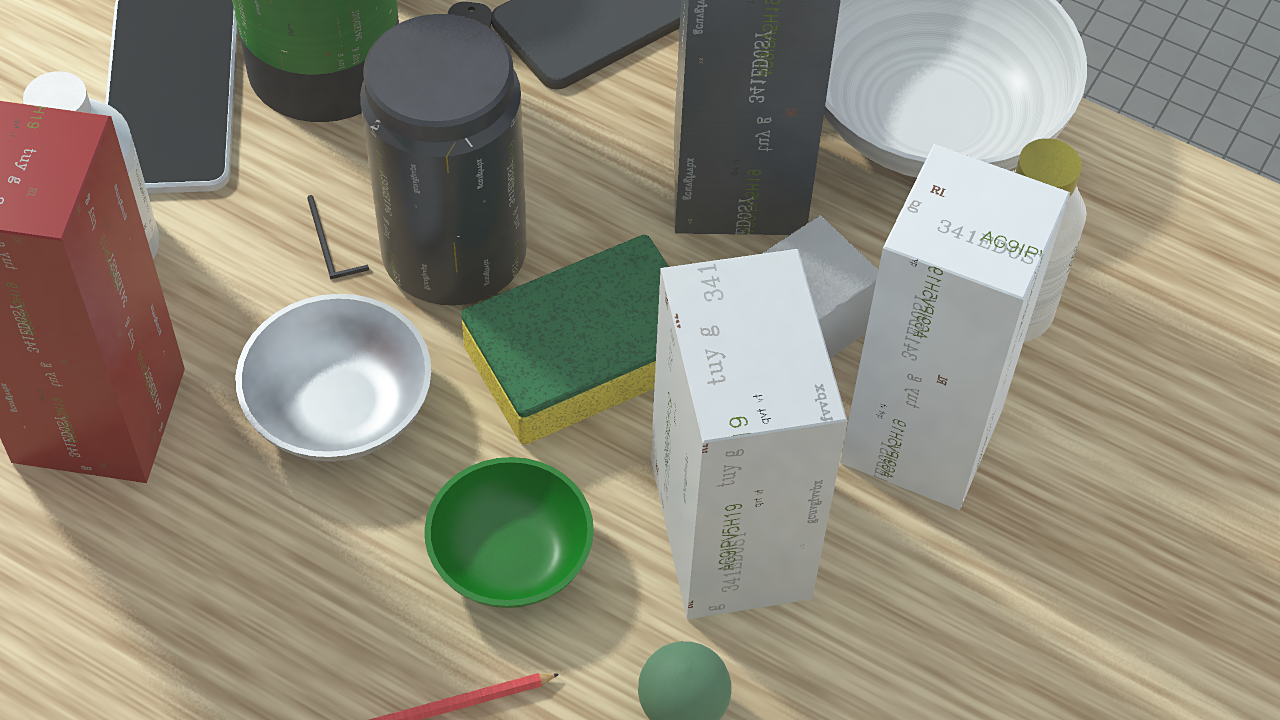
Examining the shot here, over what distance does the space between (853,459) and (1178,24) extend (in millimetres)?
1184

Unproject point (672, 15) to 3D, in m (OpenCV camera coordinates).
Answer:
(0.019, -0.198, 1.201)

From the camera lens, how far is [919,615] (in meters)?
1.002

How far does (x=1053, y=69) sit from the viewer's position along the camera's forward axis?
1.160 metres

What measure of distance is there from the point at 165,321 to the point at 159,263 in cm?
9.1

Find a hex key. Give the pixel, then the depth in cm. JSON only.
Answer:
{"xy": [325, 246], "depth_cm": 111.1}

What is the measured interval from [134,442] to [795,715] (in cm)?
34.0

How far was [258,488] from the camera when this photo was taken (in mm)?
1033

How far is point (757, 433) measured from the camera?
2.836 ft

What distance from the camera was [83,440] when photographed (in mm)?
1005

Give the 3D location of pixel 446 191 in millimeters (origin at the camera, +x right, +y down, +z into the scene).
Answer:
(-93, -81, 1009)

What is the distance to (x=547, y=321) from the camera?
1052 millimetres

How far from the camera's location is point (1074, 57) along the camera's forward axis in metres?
1.143

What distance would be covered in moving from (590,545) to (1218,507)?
0.315 metres

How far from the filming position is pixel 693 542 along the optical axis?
0.934 m

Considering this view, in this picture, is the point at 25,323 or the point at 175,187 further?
the point at 175,187

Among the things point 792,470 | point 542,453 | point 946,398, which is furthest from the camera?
point 542,453

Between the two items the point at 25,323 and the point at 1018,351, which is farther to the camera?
the point at 1018,351
